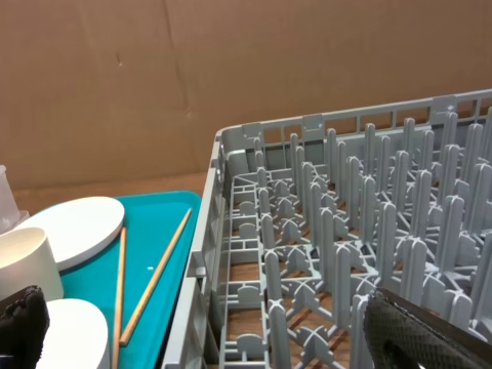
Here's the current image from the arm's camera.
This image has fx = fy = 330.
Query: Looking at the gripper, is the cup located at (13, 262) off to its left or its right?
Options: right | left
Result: left
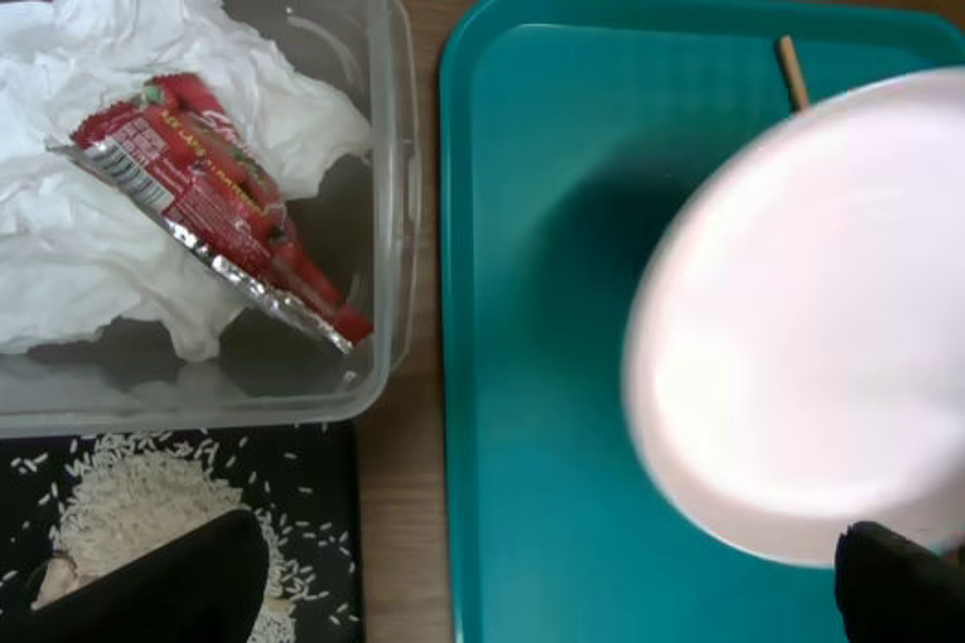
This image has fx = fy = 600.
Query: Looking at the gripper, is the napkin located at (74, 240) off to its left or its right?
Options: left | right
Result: left
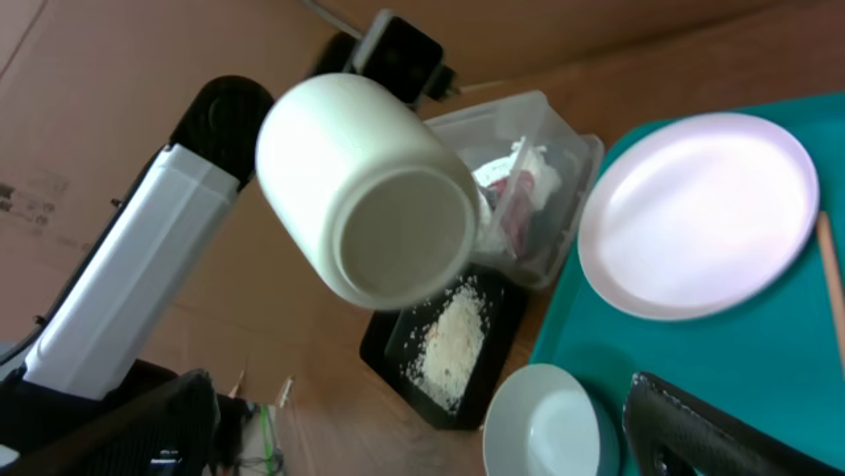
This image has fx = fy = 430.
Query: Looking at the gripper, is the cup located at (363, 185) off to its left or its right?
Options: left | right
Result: left
